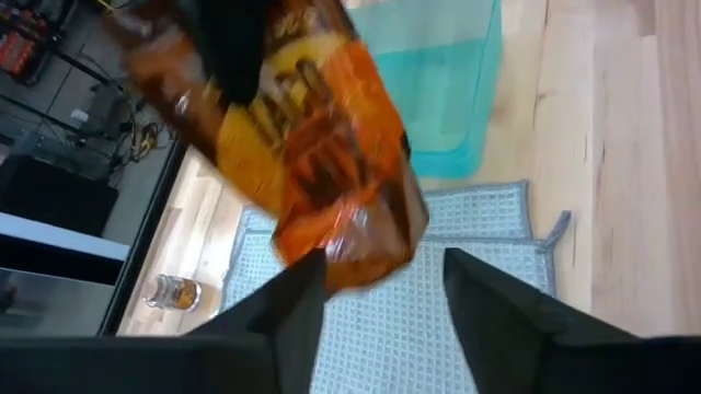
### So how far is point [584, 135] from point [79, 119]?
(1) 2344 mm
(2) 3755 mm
(2)

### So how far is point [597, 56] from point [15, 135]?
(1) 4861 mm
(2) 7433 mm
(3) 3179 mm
(3)

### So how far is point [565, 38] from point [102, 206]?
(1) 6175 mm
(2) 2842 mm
(2)

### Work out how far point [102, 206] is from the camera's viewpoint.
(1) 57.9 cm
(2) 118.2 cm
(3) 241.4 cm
(3)

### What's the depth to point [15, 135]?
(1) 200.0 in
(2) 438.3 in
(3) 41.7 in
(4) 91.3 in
(4)

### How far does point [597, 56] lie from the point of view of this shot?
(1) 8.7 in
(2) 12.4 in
(2)

